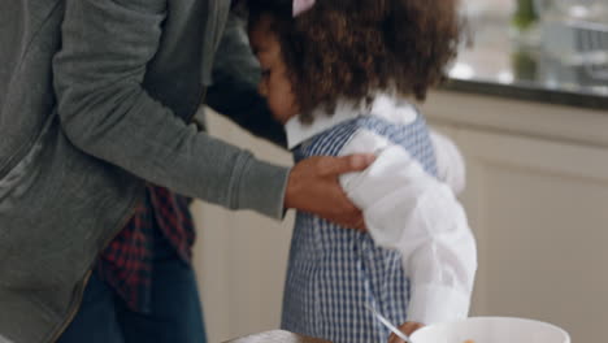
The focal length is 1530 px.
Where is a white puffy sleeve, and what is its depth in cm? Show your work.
Location: (416, 228)
Endpoints: (361, 130), (465, 316)
Size in the image = sqrt((465 - 361)^2 + (316 - 130)^2) = 213 px
Actual size ≈ 29.0 cm
Distance from the camera = focal length * actual size / size in the image = 1530 * 29.0 / 213 = 208.3 cm
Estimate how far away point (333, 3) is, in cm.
216.4
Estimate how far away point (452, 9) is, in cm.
226.6
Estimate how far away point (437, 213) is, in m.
2.079
